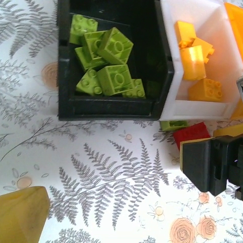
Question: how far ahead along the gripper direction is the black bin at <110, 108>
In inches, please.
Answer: Roughly 5.3 in ahead of the tips.

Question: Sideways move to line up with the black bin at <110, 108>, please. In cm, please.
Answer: 3.8 cm left or so.

